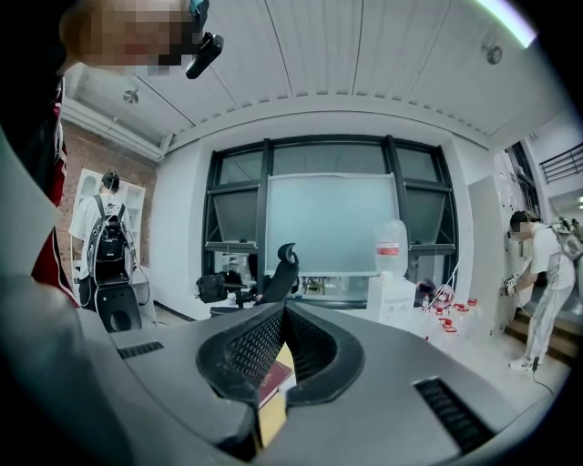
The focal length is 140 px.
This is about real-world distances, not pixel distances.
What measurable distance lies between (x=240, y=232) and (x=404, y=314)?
204.8 cm

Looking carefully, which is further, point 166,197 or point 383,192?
point 166,197

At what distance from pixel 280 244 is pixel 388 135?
206.9 cm

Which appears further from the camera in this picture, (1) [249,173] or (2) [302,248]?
(1) [249,173]

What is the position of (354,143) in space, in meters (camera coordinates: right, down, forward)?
(0.917, -1.270, 1.599)

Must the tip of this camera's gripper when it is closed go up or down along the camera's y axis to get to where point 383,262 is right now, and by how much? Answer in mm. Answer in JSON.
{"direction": "down", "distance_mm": 163}

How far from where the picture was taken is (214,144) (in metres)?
1.689

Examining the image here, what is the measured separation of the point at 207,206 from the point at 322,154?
5.799 feet

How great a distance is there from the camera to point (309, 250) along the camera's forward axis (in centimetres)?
159.7

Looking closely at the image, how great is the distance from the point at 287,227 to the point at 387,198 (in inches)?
50.72

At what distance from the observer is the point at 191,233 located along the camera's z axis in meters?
1.604

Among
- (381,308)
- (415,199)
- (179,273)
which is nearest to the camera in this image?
(381,308)

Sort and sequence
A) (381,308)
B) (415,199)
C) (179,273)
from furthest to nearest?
1. (179,273)
2. (415,199)
3. (381,308)

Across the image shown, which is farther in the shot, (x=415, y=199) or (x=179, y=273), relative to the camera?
(x=179, y=273)

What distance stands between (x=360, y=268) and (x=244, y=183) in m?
1.780

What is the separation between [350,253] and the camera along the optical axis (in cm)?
150.8

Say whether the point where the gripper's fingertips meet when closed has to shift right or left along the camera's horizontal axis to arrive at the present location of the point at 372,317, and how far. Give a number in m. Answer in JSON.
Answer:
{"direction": "right", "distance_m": 0.704}

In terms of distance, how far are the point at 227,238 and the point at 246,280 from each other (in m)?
0.705

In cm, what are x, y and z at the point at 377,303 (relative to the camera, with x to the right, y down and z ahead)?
(68.6, 52.9, 89.4)

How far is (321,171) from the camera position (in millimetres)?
1699

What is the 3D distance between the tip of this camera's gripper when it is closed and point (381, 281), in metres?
1.096

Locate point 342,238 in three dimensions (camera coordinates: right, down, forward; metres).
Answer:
(0.618, 0.035, 1.534)

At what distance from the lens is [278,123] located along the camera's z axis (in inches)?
55.51

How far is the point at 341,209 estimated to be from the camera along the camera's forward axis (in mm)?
1550

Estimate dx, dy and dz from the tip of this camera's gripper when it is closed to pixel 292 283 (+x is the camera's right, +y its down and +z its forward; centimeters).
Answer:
(3.7, 27.8, 80.5)

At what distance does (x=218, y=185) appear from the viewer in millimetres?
1788

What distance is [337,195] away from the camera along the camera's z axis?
1.566 meters
